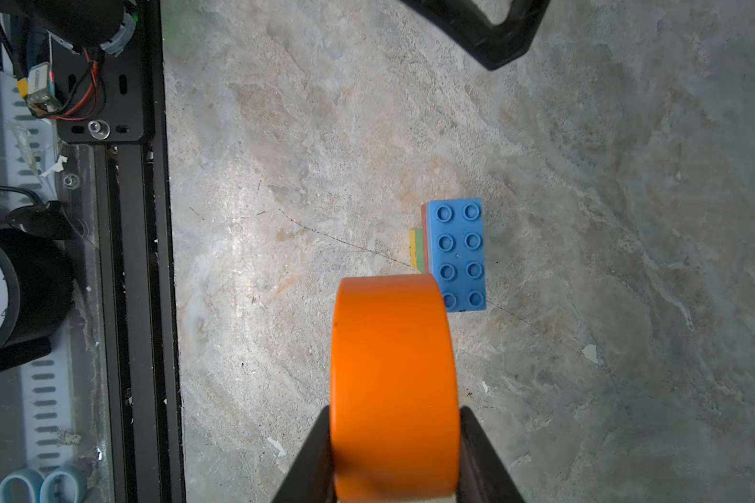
What's the actual width across the oblong blue brick at pixel column 457, row 253? A rough figure will do. Say it as you would aloud. three centimetres
At what distance from the camera does the oblong blue brick at pixel column 457, row 253 appear? A rough figure will do. Say it as you would aloud. nineteen centimetres
Along the viewing direction, how far away is the orange round-topped brick at pixel column 390, row 357? A rough figure will do. Say it as you would aloud. eight centimetres
